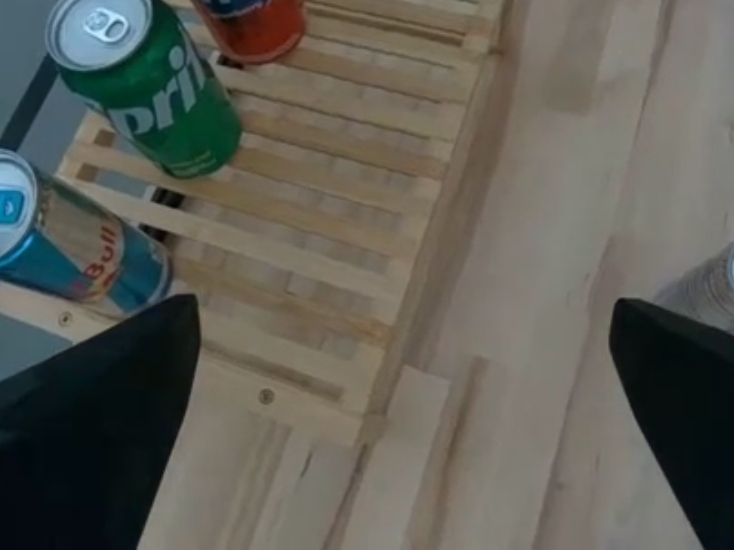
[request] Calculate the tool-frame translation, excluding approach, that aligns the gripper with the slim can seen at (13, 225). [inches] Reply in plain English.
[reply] To line the gripper up with the slim can seen at (13, 225) in its own frame, it should move 6.1 inches left and 1.0 inches down.
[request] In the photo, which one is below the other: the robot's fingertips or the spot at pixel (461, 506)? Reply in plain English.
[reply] The spot at pixel (461, 506) appears below the robot's fingertips in the photo.
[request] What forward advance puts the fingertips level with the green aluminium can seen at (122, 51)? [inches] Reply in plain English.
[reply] 7.3 inches in the pointing direction.
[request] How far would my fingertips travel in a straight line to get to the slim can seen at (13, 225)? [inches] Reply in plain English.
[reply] 7.9 inches, roughly.
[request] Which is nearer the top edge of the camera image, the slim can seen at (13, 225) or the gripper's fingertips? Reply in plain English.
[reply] The slim can seen at (13, 225) is nearer the top of the camera image than the gripper's fingertips.
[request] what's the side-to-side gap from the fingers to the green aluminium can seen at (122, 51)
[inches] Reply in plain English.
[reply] For the green aluminium can seen at (122, 51): 4.9 inches left.
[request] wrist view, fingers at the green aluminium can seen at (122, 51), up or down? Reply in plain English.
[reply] Looks like up.
